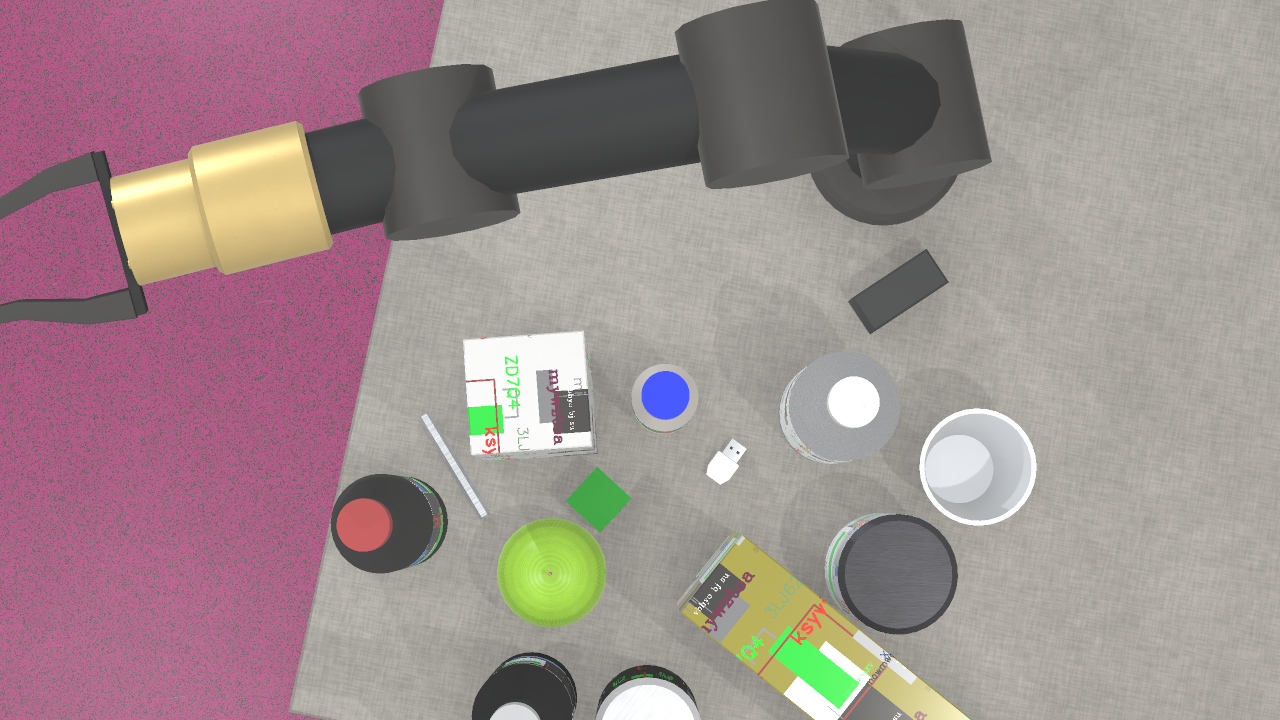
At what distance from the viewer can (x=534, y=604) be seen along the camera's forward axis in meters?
1.527

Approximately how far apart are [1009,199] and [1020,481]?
0.201 meters

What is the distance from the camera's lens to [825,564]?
158.0 centimetres

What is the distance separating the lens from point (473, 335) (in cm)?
159.7

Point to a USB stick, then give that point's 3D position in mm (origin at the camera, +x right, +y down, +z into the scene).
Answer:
(725, 462), at (56, 67, 1585)

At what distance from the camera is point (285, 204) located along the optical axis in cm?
131.7

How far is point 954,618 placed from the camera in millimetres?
1587

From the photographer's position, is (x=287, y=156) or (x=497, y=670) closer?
(x=287, y=156)

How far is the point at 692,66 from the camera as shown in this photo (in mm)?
1254

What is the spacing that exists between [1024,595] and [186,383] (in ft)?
3.138

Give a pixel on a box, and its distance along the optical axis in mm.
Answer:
(530, 396), 1381 mm

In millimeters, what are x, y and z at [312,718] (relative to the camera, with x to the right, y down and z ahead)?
(-303, 332, 2232)

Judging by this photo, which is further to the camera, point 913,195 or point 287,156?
point 913,195

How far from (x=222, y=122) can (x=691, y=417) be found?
893 mm

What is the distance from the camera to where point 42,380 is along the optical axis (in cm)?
225.0

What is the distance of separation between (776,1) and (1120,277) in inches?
18.03

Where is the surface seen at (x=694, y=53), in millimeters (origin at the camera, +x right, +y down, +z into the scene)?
(28, -159, 1251)

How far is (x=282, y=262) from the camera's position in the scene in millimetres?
2257

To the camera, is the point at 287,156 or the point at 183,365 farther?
the point at 183,365
